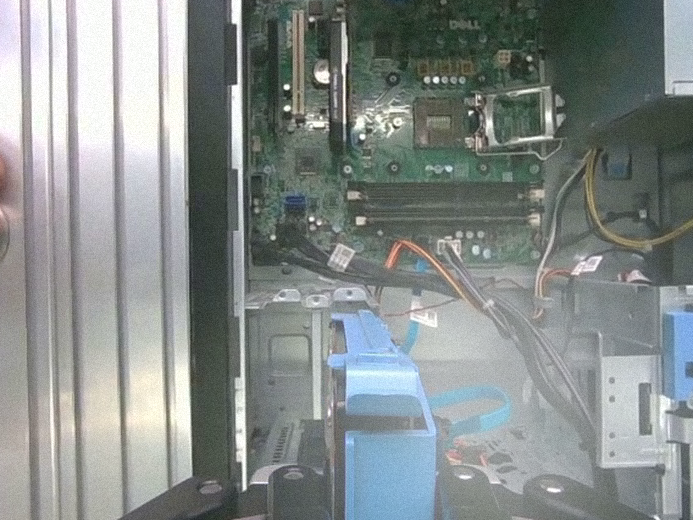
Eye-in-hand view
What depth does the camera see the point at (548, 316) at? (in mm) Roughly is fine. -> approximately 379 millimeters
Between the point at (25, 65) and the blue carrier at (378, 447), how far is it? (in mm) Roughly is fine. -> approximately 469 millimeters
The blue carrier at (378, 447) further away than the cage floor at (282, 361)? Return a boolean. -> false
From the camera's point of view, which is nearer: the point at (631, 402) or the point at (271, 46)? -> the point at (631, 402)
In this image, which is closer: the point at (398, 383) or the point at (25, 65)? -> the point at (398, 383)
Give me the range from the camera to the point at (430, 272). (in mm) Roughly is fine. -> approximately 366 millimeters
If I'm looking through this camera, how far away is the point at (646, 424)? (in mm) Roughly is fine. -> approximately 263 millimeters
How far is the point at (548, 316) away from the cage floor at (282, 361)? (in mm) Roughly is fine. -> approximately 220 millimeters
